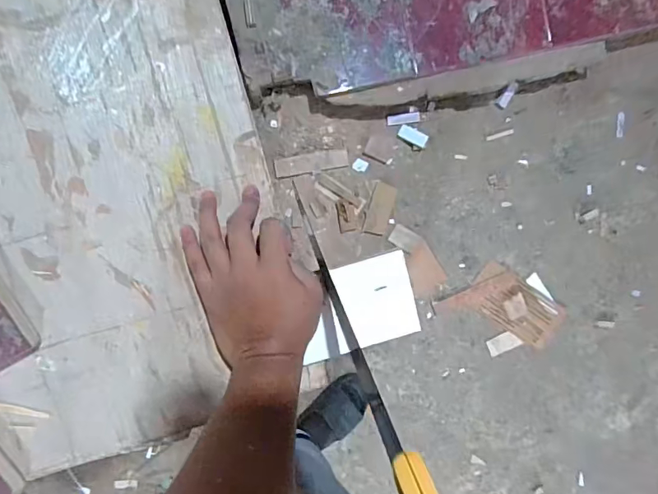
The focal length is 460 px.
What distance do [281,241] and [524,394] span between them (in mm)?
1069

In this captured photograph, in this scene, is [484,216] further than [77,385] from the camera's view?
Yes

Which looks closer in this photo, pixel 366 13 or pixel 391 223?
pixel 366 13

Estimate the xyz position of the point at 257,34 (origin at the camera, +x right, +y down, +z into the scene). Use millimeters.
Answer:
(-150, -446, 972)

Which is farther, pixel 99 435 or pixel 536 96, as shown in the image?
pixel 536 96

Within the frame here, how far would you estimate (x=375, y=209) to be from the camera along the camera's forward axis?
3.737 feet

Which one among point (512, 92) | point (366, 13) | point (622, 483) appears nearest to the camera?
point (366, 13)

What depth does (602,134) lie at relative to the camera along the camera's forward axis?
1165 mm

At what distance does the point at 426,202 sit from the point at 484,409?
56.8 cm

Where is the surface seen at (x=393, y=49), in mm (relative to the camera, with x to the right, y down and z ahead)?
(139, -425, 997)

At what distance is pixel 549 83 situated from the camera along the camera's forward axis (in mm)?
1127

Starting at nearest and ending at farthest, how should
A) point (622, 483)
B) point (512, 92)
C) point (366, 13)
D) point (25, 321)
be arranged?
1. point (25, 321)
2. point (366, 13)
3. point (512, 92)
4. point (622, 483)

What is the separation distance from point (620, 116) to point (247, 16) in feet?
3.064

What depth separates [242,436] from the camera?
301 millimetres

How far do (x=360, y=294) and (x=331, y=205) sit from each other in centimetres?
71.6

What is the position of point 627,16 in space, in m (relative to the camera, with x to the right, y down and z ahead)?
(0.676, -0.520, 1.044)

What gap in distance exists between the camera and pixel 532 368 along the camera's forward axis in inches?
47.39

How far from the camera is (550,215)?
1177 mm

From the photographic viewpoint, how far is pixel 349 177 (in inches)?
44.35

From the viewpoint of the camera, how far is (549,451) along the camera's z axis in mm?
1243

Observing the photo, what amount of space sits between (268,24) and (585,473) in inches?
55.06

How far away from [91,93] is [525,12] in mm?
965

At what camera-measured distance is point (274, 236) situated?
0.376 m
